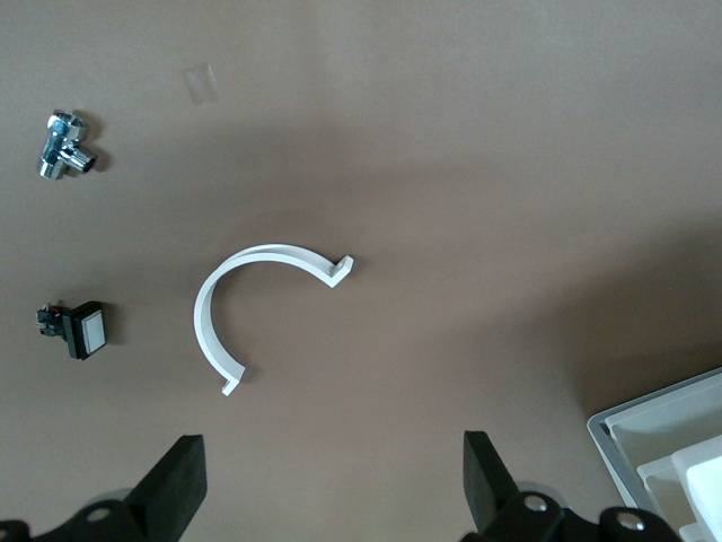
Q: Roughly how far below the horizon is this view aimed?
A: 67 deg
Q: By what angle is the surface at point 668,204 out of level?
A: 0 deg
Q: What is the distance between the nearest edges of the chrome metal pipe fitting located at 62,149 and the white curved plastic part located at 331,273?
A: 133 mm
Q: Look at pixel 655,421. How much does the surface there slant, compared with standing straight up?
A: 80 deg
